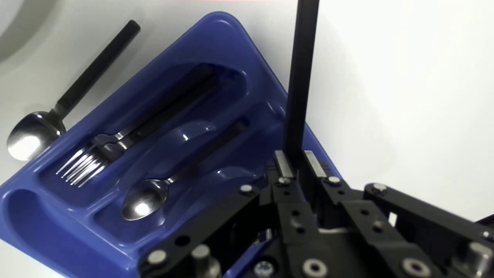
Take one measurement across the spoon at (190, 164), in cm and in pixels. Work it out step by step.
Actual size ≈ 17.8 cm
Opposite edges: (122, 215), (246, 124)
Apparent size = √((246 − 122)² + (215 − 124)²) = 154 px
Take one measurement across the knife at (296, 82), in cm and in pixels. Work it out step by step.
Actual size ≈ 1.2 cm
Opposite edges: (289, 81), (309, 84)
Apparent size = √((309 − 289)² + (84 − 81)²) = 20 px
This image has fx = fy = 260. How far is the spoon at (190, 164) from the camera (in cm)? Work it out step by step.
Depth = focal length × actual size / apparent size = 260 × 17.8 / 154 = 30.1 cm
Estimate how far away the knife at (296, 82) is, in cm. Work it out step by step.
Depth = focal length × actual size / apparent size = 260 × 1.2 / 20 = 15.6 cm
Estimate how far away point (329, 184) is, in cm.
12.3
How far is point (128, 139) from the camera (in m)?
0.278
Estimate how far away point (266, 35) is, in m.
0.248
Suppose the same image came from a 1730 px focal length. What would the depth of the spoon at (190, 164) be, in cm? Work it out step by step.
Depth = focal length × actual size / apparent size = 1730 × 17.8 / 154 = 200.0 cm
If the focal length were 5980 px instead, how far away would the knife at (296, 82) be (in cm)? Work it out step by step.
Depth = focal length × actual size / apparent size = 5980 × 1.2 / 20 = 358.8 cm
